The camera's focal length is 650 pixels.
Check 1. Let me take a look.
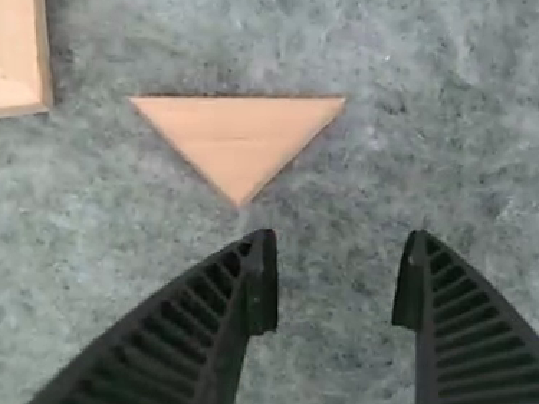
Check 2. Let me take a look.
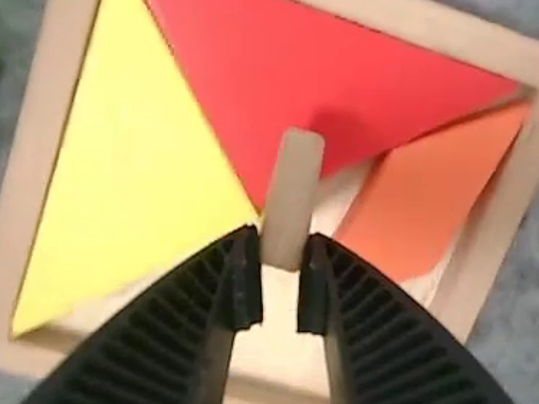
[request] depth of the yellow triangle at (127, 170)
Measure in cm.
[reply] 16.4
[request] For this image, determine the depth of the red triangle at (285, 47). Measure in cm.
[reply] 15.3
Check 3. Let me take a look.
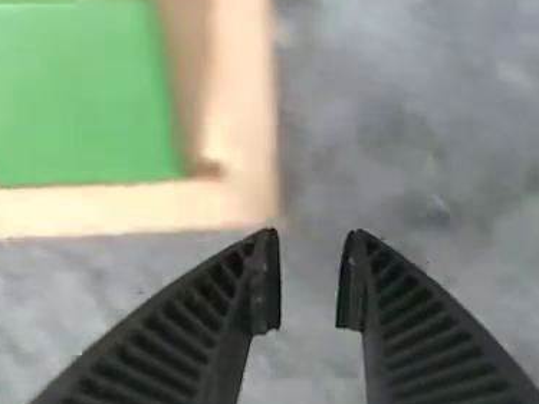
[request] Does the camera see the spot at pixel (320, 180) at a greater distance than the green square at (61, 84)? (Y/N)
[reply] Y
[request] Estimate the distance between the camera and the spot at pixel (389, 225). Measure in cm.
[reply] 14.4
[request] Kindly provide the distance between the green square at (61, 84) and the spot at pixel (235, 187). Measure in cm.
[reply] 3.9
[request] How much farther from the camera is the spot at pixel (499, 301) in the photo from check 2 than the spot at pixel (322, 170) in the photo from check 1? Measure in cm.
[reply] 3.2
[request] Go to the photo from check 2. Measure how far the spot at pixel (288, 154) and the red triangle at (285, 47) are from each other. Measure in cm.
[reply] 3.3
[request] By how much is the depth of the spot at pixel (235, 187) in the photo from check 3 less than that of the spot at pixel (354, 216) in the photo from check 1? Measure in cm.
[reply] 2.1
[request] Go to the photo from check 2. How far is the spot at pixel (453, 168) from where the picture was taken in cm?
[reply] 16.3
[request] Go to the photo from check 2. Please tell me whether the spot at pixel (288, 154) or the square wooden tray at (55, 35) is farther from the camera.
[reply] square wooden tray at (55, 35)
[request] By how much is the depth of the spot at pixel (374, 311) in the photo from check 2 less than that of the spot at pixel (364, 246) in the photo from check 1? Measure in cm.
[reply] 4.6
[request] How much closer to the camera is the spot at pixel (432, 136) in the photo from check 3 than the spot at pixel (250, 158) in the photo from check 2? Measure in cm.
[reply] 2.2
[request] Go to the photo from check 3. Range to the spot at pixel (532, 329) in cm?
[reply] 15.1
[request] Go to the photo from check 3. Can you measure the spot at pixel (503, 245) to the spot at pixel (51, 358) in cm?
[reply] 10.4
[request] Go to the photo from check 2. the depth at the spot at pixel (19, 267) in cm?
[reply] 17.2
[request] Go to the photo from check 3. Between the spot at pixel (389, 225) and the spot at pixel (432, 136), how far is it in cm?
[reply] 2.2
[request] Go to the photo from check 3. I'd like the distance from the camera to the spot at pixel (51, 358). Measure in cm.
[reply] 15.1
